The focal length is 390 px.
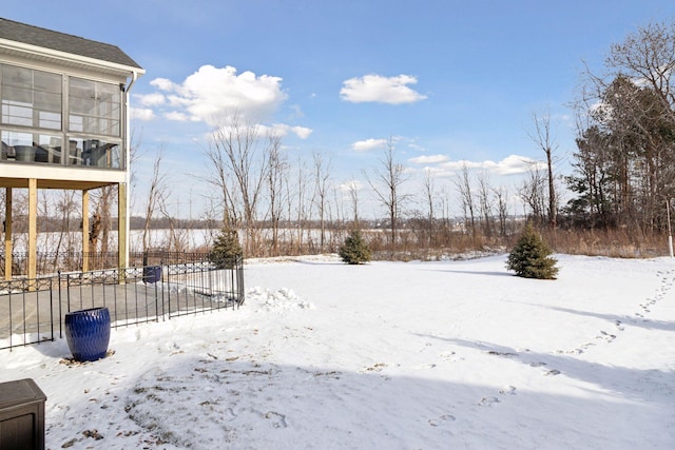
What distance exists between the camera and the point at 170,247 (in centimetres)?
2228

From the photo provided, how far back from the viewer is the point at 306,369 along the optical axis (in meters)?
5.11

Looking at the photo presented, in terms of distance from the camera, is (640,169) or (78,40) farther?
(640,169)

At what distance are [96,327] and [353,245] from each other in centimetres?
1381

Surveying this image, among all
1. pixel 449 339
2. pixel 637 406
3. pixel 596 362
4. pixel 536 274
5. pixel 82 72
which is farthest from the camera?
pixel 536 274

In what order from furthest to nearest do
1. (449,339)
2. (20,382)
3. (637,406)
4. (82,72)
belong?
(82,72)
(449,339)
(637,406)
(20,382)

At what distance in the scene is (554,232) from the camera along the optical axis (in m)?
23.5

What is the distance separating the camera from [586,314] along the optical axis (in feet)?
27.2

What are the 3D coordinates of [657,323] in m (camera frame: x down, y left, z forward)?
(1.93, -6.31, 7.70)

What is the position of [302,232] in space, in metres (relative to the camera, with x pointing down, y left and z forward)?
(0.54, 2.58, 28.44)

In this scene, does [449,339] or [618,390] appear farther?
[449,339]

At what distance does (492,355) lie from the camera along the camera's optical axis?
18.6 ft

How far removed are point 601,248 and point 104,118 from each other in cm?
2255

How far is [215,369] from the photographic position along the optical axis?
5.08m

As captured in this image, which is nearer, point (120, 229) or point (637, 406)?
point (637, 406)

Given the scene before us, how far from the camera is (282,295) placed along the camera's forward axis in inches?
384

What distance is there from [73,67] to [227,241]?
9.02 meters

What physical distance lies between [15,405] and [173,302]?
6.48 meters

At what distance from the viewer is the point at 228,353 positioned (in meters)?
5.78

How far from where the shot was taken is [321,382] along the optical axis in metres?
4.66

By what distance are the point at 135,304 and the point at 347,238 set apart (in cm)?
1148

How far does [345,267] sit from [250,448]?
14.4 m

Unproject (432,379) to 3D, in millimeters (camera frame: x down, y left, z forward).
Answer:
(1888, -1162, 4750)
